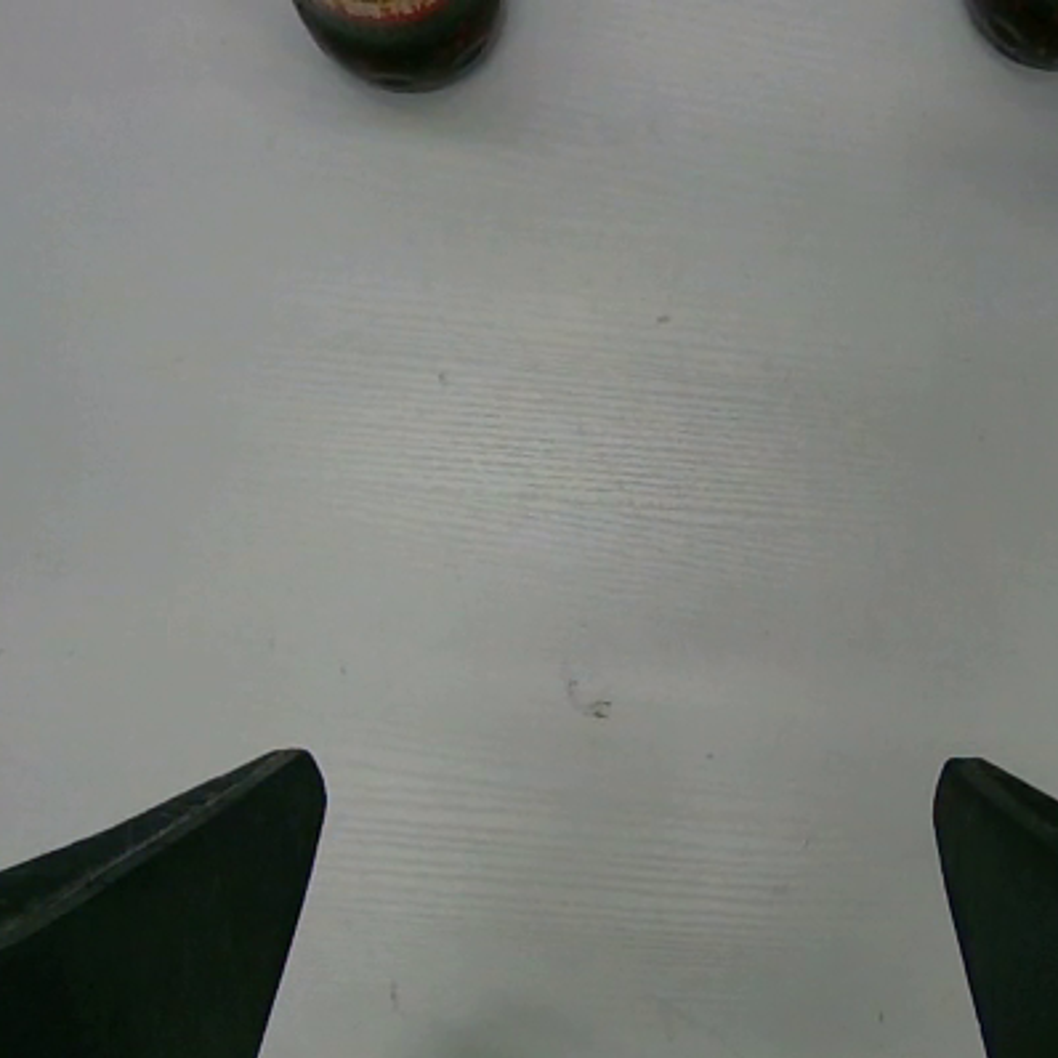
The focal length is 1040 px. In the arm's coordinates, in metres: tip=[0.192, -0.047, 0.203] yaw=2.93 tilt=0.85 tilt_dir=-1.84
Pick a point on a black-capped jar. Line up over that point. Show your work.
Black-capped jar: pixel (408, 46)
Where the gripper would land: (612, 689)
Offset right in the image ≈ -0.061 m
Offset up in the image ≈ 0.189 m
Image right, in the arm's axes = (cos(yaw), sin(yaw)) = (cos(2.93), sin(2.93)) = (-0.978, 0.210)
Image up, in the arm's axes = (-sin(yaw), cos(yaw)) = (-0.210, -0.978)
Move = offset right × image right + offset up × image up = -0.061 × (-0.978, 0.210) + 0.189 × (-0.210, -0.978) = (0.020, -0.198) m
Goal = tip + move = (0.192, -0.047) + (0.020, -0.198) = (0.212, -0.245) m
Distance to move = √(0.020² + (-0.198)²) = 0.199 m
Lined up before moving (within 0.02 m)? 0.199 ≥ 0.02, so no
